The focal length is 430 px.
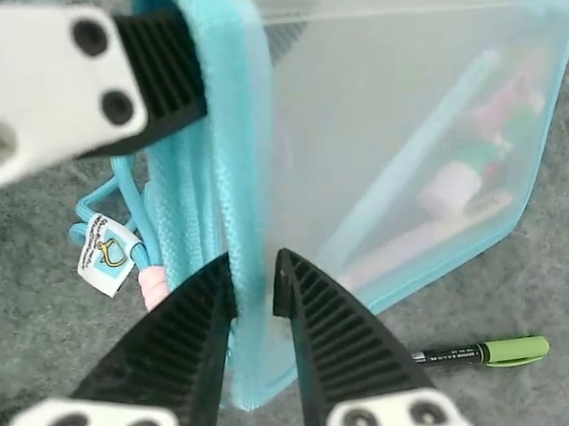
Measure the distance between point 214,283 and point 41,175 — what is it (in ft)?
0.527

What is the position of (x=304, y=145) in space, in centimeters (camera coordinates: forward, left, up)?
(18.3, -0.8, 2.9)

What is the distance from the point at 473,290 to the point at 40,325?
0.244 metres

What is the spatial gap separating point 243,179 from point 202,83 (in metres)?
0.026

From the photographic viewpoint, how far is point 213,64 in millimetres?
98

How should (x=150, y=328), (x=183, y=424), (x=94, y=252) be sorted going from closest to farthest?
(x=183, y=424)
(x=150, y=328)
(x=94, y=252)

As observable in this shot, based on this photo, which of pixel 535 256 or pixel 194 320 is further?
pixel 535 256

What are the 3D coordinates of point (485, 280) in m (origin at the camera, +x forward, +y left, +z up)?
(0.254, -0.120, -0.041)

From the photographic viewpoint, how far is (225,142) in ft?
0.347

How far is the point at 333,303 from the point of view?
105 mm

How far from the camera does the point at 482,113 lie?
0.744 ft

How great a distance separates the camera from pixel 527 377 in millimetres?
264

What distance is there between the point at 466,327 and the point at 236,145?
0.211 meters

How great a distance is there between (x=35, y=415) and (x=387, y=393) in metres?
0.060

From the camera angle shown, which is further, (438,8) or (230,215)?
(438,8)

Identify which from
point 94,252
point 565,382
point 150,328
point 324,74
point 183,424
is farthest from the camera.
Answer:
point 565,382

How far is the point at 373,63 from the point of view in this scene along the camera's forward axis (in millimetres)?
192

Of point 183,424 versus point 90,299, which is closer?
point 183,424

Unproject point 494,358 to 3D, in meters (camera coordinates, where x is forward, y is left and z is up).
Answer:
(0.260, -0.128, -0.089)

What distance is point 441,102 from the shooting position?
21.6 cm

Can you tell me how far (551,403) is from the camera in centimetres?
26.7

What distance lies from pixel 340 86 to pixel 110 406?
0.499 ft

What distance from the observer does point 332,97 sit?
0.186 meters
